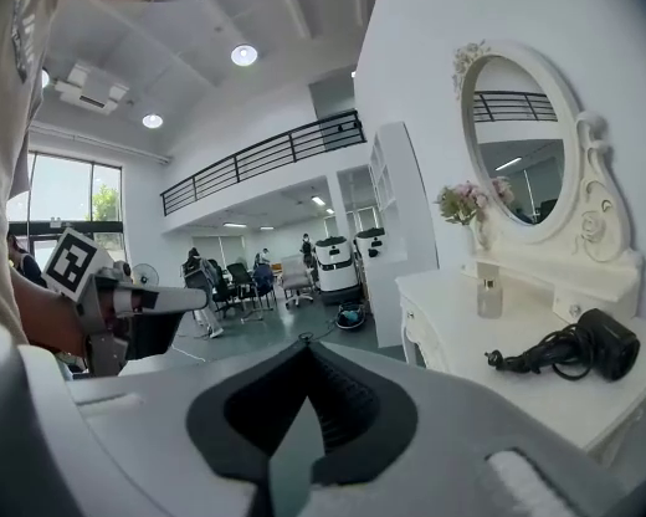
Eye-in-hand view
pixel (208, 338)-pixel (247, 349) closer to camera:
pixel (247, 349)
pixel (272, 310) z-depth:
11 ft
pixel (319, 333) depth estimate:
7 ft
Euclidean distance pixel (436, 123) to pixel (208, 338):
11 ft
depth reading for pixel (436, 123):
3 ft
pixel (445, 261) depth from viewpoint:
4 ft
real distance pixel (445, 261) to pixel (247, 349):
7 ft
